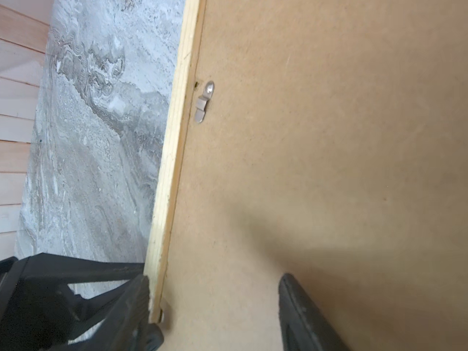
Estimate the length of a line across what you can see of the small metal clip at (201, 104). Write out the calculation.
Physical size ≈ 2.3 cm
Opposite edges: (196, 121), (210, 81)
Apparent size = √((210 - 196)² + (121 - 81)²) = 42 px
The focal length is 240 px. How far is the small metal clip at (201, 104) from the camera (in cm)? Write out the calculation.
Distance from the camera = focal length × physical size / apparent size = 240 × 2.3 / 42 = 13.1 cm
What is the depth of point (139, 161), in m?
0.209
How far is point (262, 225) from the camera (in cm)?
11.2
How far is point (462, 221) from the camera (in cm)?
7.0
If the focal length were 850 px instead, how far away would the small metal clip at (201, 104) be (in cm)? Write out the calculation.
Distance from the camera = focal length × physical size / apparent size = 850 × 2.3 / 42 = 46.5 cm
